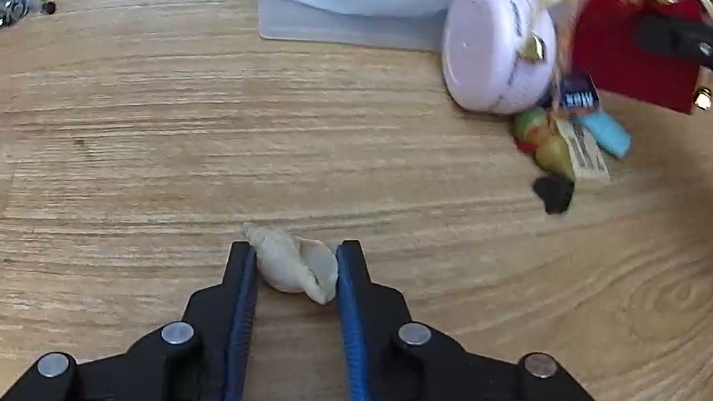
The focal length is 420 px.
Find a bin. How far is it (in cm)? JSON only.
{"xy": [298, 15], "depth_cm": 20.6}
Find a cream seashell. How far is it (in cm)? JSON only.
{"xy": [294, 263], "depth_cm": 12.1}
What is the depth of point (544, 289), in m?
0.132
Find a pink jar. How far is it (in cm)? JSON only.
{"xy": [496, 43], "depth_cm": 15.4}
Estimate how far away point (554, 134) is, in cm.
16.8
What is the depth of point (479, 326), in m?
0.122
